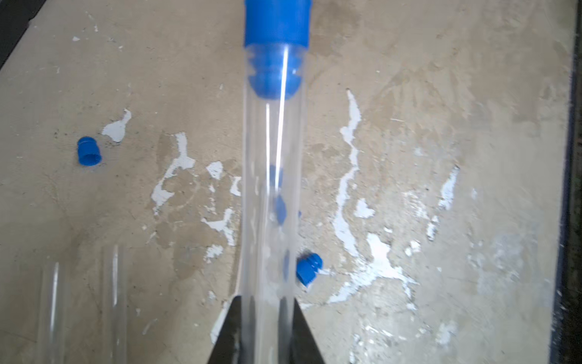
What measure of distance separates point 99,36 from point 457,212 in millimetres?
371

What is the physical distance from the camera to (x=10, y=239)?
18.0cm

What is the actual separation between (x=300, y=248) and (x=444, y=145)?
158 millimetres

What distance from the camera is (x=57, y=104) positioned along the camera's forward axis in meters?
0.21

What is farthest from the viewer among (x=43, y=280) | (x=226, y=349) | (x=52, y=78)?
(x=52, y=78)

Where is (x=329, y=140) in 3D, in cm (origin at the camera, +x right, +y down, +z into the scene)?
(3.3, -3.6, 23.4)

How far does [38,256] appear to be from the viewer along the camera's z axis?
0.18 m

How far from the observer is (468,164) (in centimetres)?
24.4

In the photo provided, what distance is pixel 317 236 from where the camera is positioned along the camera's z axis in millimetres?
211

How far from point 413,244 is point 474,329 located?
66 millimetres

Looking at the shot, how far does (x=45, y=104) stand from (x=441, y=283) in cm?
37.0

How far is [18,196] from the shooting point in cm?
18.8

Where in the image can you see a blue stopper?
[277,18]

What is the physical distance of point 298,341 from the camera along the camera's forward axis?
0.228ft

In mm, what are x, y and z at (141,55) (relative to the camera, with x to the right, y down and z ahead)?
(-149, -118, 234)

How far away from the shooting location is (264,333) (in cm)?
7.5

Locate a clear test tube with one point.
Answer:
[271, 179]

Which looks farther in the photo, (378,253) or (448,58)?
(448,58)

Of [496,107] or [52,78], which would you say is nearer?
[52,78]
